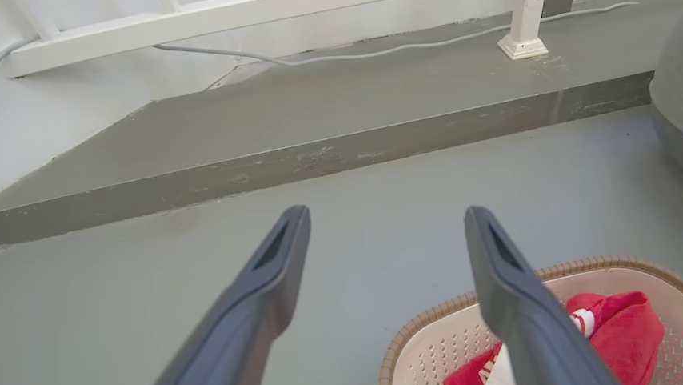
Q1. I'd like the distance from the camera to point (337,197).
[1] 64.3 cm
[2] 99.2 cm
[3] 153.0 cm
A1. [1] 64.3 cm

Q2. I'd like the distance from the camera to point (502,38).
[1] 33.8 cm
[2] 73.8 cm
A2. [2] 73.8 cm

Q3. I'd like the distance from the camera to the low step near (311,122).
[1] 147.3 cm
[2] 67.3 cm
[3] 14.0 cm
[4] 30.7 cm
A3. [2] 67.3 cm

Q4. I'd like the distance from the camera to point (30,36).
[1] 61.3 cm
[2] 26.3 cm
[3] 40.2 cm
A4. [1] 61.3 cm

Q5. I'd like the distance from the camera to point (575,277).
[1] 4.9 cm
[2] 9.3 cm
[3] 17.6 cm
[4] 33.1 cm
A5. [4] 33.1 cm

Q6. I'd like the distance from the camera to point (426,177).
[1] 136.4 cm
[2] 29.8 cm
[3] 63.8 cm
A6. [3] 63.8 cm

